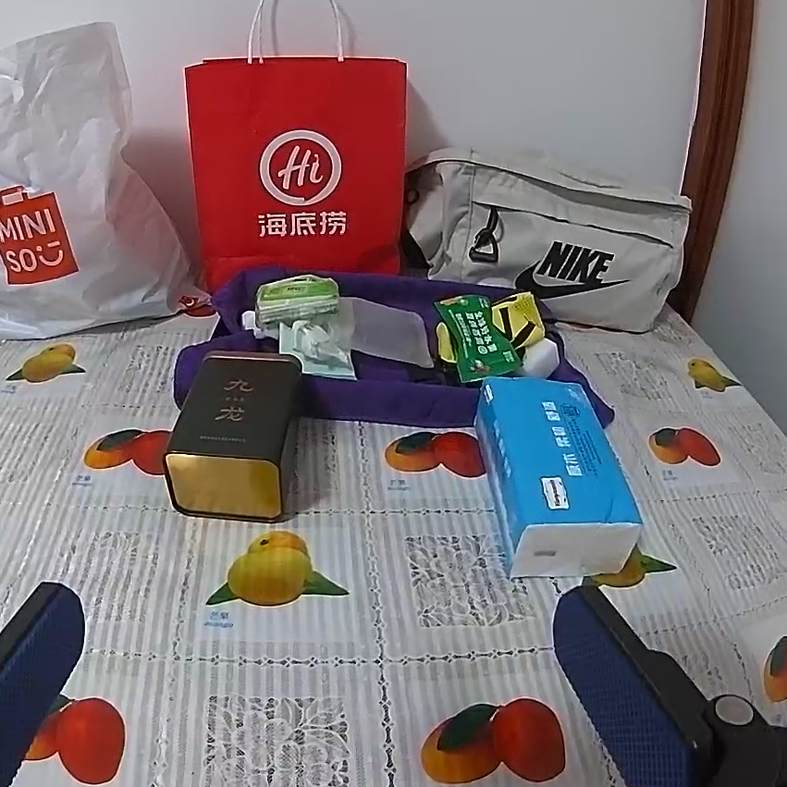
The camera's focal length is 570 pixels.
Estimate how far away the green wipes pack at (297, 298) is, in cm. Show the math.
True size ≈ 7.7 cm
Edges: (254, 305), (338, 292)
Size in the image = √((338 - 254)² + (305 - 292)²) = 85 px
Distance = focal length × true size / size in the image = 570 × 7.7 / 85 = 51.6 cm
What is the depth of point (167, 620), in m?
0.327
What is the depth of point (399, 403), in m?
0.466
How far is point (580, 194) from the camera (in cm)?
55.9
